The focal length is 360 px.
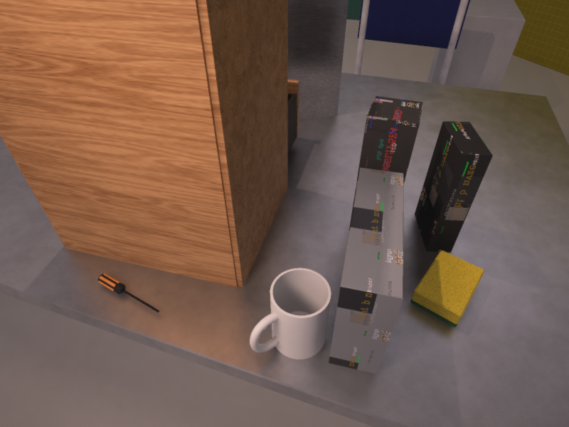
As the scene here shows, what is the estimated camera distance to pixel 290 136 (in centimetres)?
77.7

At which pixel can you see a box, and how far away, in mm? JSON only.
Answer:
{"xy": [451, 184], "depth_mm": 499}

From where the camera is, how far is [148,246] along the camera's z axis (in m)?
0.530

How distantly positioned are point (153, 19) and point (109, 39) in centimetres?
5.5

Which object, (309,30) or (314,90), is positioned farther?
(314,90)

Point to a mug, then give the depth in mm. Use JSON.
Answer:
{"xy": [296, 300], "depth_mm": 483}

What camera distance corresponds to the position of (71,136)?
428mm

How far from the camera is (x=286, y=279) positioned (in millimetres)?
447

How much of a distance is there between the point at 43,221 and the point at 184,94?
0.464 metres

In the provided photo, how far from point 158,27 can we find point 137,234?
29.7 cm

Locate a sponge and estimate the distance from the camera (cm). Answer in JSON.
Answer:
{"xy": [447, 287], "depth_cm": 49.8}

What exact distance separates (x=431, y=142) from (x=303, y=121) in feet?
1.032

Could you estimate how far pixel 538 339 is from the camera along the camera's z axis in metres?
0.470

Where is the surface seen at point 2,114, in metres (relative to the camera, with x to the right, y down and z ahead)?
(-0.339, -0.119, 0.436)

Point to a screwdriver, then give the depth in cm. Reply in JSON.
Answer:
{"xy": [119, 287], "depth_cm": 51.8}

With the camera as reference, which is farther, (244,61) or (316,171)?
(316,171)

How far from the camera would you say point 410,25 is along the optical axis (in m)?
1.526

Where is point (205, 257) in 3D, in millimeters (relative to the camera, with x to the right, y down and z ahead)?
(-111, 61, 509)

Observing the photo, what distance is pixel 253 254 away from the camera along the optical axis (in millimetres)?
562

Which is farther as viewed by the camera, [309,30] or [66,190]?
[309,30]

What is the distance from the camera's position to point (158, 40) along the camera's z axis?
1.057ft
